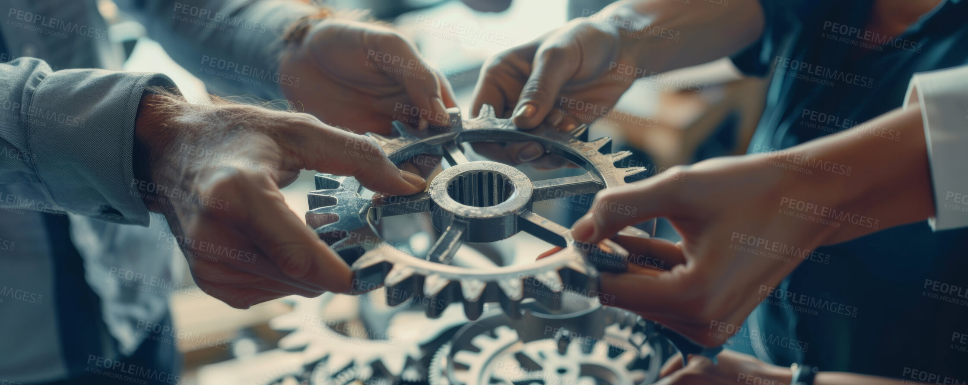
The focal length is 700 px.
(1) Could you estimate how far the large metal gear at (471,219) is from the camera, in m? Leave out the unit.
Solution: 0.444
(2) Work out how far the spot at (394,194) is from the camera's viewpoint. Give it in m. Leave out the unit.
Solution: 0.480
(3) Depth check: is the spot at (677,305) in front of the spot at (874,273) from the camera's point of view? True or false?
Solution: true
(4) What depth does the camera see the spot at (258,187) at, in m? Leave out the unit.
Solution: 0.397
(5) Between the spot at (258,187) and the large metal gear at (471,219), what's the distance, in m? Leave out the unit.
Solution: 0.130
